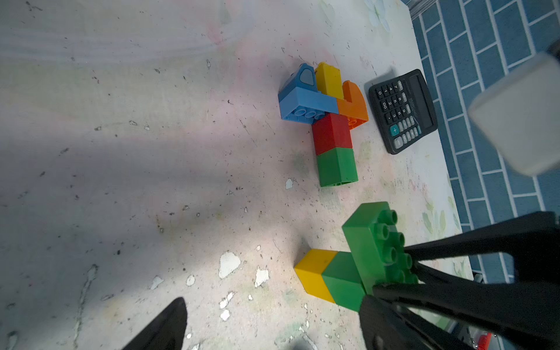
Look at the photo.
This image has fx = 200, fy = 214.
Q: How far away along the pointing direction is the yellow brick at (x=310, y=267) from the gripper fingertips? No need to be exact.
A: 3 in along the approach axis.
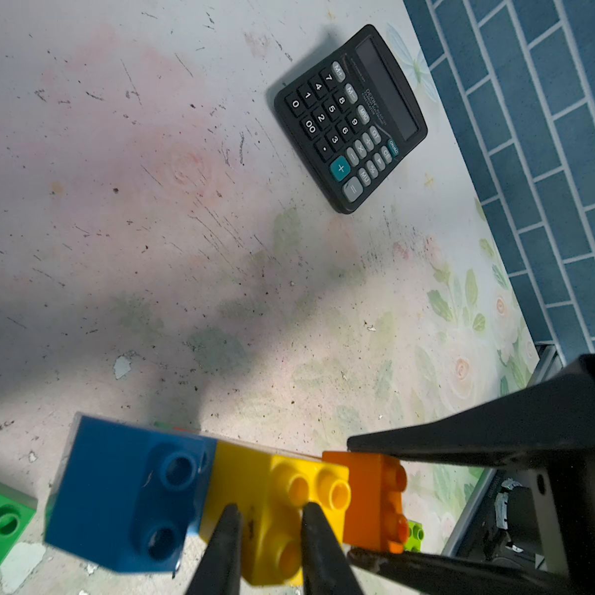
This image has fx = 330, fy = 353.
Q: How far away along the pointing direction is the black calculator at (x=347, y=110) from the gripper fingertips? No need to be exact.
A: 12 in along the approach axis.
